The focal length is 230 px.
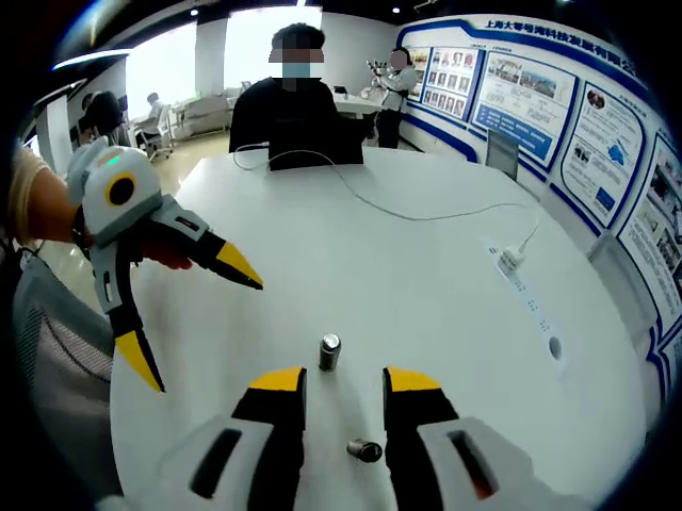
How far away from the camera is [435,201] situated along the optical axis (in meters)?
0.433

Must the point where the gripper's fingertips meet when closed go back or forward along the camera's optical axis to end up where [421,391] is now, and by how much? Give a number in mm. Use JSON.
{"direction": "back", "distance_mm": 45}

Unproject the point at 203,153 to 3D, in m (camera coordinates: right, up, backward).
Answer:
(-1.995, 1.533, -2.397)

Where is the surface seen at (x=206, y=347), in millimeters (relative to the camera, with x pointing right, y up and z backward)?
(-140, -84, -182)

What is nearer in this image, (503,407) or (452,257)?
(503,407)

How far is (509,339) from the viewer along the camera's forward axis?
224mm

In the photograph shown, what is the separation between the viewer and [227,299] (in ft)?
0.736

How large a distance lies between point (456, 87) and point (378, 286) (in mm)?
3189

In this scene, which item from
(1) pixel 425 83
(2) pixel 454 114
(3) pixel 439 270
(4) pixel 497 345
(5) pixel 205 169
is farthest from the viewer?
(1) pixel 425 83

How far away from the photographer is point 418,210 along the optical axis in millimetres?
396

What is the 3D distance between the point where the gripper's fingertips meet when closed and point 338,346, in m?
0.026

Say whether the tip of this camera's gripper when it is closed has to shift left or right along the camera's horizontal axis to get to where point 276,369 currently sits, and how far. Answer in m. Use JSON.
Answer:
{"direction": "left", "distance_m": 0.067}

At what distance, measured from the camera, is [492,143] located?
1.269 m

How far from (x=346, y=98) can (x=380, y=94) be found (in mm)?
369

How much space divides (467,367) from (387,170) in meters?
0.460

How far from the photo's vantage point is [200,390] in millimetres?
151

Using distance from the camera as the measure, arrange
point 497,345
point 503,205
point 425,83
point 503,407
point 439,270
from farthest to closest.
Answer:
point 425,83, point 503,205, point 439,270, point 497,345, point 503,407

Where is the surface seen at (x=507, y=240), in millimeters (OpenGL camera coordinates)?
(343, 49, -383)

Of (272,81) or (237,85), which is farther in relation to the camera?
(237,85)

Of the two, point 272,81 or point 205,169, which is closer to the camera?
point 205,169

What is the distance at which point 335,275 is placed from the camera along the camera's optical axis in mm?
268

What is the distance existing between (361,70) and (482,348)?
4764mm

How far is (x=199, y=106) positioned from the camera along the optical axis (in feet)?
8.414

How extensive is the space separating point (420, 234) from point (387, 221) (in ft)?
0.189

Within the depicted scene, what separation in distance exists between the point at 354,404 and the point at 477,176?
2.531ft

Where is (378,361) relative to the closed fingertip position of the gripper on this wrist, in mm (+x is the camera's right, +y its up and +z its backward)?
(28, -33, -74)

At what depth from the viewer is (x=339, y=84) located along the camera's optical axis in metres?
3.265
